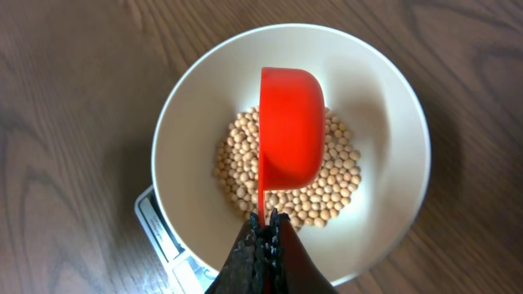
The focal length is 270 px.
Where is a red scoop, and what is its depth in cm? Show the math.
Location: (290, 122)
Edges: (258, 147), (324, 148)
Apparent size = √((324 − 258)² + (148 − 147)²) = 66 px
Real size ≈ 2.8 cm
Distance = focal length × real size / apparent size = 270 × 2.8 / 66 = 11.5 cm
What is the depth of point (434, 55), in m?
0.259
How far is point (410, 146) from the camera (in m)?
0.151
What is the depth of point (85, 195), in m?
0.293
